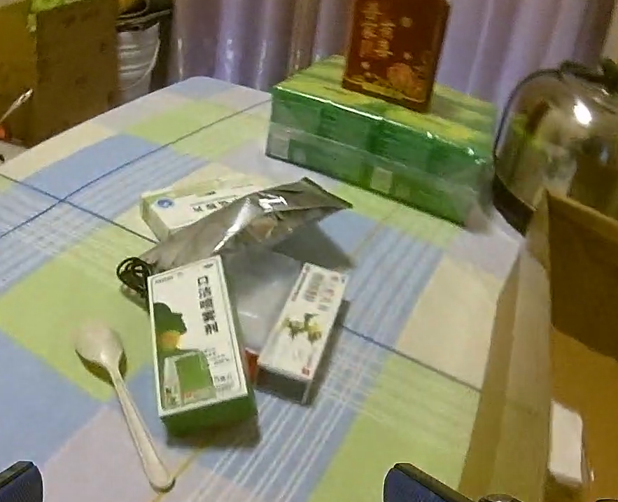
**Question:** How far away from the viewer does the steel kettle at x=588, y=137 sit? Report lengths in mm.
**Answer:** 565 mm.

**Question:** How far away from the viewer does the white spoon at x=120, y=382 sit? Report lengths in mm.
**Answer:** 328 mm.

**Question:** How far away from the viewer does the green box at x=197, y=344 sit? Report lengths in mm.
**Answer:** 318 mm.

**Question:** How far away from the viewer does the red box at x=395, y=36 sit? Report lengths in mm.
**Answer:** 580 mm.

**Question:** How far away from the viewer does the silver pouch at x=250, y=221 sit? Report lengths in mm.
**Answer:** 419 mm.

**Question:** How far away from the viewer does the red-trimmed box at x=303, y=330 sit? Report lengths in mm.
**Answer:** 377 mm.

